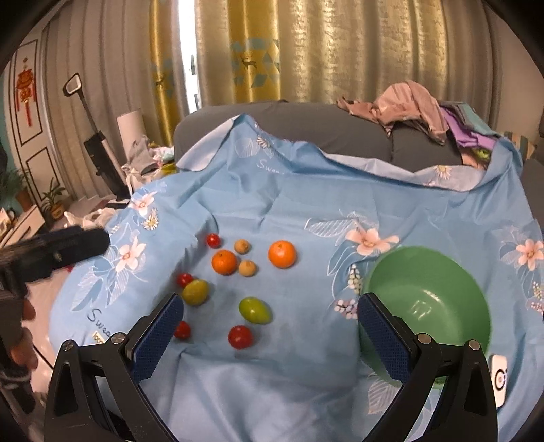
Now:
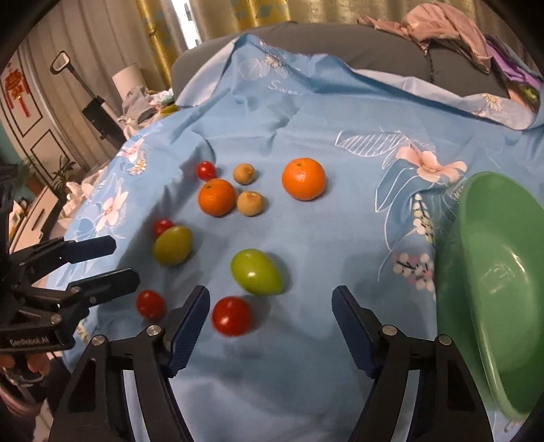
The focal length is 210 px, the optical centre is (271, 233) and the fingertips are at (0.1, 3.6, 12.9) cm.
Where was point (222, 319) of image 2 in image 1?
[236, 338]
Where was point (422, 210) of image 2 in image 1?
[355, 274]
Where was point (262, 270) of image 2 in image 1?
[258, 309]
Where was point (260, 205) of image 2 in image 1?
[254, 270]
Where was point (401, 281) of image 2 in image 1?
[338, 315]
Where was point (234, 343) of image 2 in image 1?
[243, 353]
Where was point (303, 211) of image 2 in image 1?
[281, 275]
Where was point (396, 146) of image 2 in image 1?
[346, 229]
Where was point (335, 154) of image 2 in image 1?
[304, 236]
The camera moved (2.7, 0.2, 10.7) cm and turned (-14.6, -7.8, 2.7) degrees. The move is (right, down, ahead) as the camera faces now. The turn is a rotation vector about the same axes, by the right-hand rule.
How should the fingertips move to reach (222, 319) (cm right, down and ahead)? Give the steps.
Match in image 1: (236, 338)
Lens distortion: large, but it has little effect on this depth
With the camera's turn undone = (236, 338) rotated by (14.6, 7.8, -2.7) degrees = (270, 277)
Disparity in x = 270 - 222 = 48 px
Pixels from centre = 270 - 271 = -1 px
Depth = (focal length * move right - pixels from centre * move ahead) / disparity = (210 * 2.7 - (-1) * 10.7) / 48 = (567 - (-10.7)) / 48 = 577.7 / 48 = 12.0 cm
Right of the camera ~ -3.0 cm
Down from the camera ~ 5.3 cm
From the fingertips = (right, down, depth) - fingertips = (-3.0, 5.3, 12.0) - (0.1, 3.6, 12.9) = (-3.1, 1.7, -0.9) cm
If I closed now, would that point be between the fingertips? maybe
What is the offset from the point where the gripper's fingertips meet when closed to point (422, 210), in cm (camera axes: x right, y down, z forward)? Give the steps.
Match in image 1: (355, 274)
Lens distortion: too large to triangulate
Depth by eye ~ 12.8 cm
Right of the camera ~ 11.5 cm
Down from the camera ~ -1.8 cm
From the fingertips = (right, down, depth) - fingertips = (11.5, -1.8, 12.8) - (0.1, 3.6, 12.9) = (11.4, -5.4, -0.1) cm
If I closed now, would that point be between the fingertips? no
